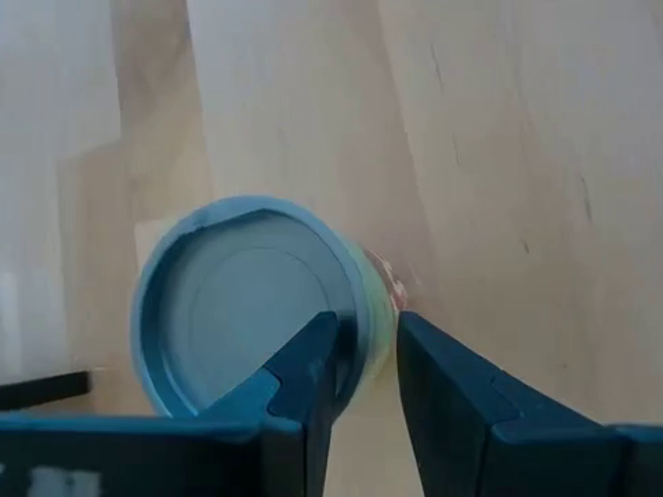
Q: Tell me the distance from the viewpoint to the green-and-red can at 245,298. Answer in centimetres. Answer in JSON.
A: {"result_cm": 12.4}
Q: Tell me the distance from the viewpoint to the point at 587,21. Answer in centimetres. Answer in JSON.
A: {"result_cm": 17.3}
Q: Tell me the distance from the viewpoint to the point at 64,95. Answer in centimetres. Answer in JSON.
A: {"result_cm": 25.1}
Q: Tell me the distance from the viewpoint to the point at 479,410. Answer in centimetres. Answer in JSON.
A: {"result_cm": 6.1}
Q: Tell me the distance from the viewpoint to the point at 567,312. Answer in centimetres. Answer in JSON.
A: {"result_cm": 16.4}
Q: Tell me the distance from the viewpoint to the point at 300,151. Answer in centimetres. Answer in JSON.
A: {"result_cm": 20.3}
